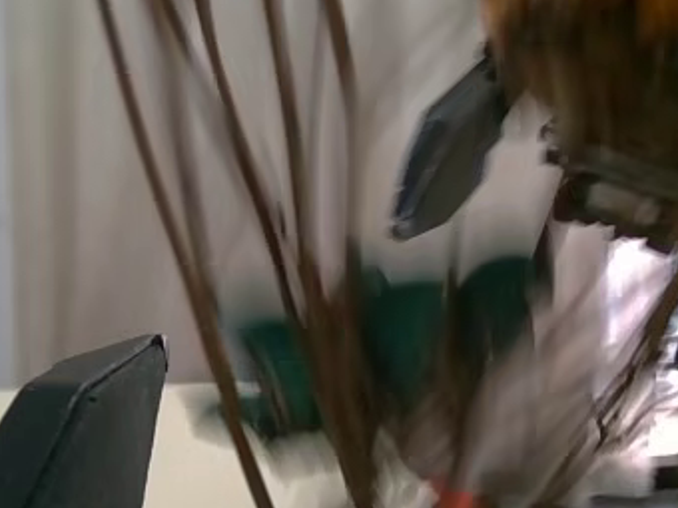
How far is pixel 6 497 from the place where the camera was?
0.213 ft

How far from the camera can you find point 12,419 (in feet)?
0.243

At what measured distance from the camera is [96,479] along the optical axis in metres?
0.077

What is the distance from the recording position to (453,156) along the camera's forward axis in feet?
0.680

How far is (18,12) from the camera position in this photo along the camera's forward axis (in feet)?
2.851

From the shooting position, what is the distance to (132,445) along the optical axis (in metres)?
0.088

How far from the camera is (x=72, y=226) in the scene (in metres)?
0.898

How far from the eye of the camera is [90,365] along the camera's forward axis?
8.6cm

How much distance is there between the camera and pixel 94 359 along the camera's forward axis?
0.090 m
